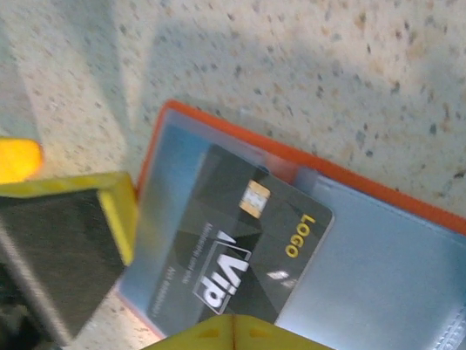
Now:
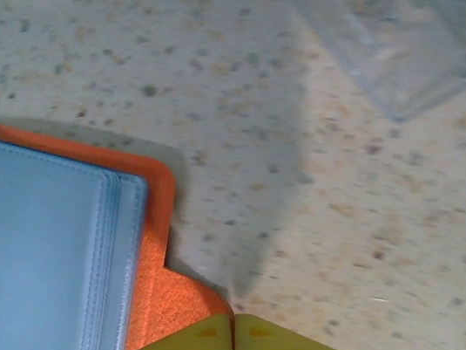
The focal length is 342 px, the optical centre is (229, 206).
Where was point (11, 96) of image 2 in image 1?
[369, 153]
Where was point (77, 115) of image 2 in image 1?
[453, 175]
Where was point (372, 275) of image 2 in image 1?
out of view
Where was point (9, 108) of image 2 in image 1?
[364, 164]
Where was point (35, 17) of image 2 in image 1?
[411, 79]
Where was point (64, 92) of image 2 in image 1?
[438, 151]
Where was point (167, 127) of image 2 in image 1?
out of view
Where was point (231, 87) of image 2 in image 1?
out of view
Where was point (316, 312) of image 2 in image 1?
out of view
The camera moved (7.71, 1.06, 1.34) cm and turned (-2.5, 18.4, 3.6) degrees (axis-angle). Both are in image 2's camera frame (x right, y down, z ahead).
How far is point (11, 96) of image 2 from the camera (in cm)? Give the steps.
In image 1: (369, 153)
Lens distortion: small
Corrected for the turn = (369, 153) rotated by (2.5, -18.4, -3.6) degrees = (249, 137)
Disparity in x = 249 - 11 = 238 px
Pixels from centre = 249 - 229 = 20 px
Depth = (focal length * move right - pixels from centre * move ahead) / disparity = (342 * 7.71 - 20 * 1.34) / 238 = (2636.82 - 26.8) / 238 = 2610.02 / 238 = 11.0 cm
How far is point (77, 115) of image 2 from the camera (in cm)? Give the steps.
In image 1: (453, 175)
Lens distortion: small
Corrected for the turn = (453, 175) rotated by (2.5, -18.4, -3.6) degrees = (318, 156)
Disparity in x = 318 - 77 = 241 px
Pixels from centre = 318 - 229 = 89 px
Depth = (focal length * move right - pixels from centre * move ahead) / disparity = (342 * 7.71 - 89 * 1.34) / 241 = (2636.82 - 119.26) / 241 = 2517.56 / 241 = 10.4 cm
